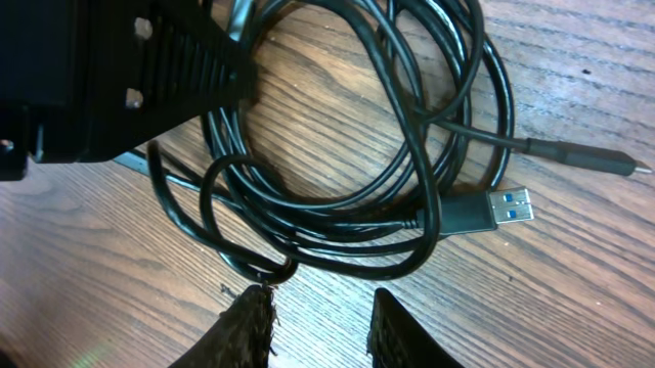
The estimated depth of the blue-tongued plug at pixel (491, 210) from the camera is 5 in.
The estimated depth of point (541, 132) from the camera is 5 in.
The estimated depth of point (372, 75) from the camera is 6 in.
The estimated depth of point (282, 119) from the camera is 7 in.
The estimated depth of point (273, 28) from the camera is 6 in.
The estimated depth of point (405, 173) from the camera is 6 in.
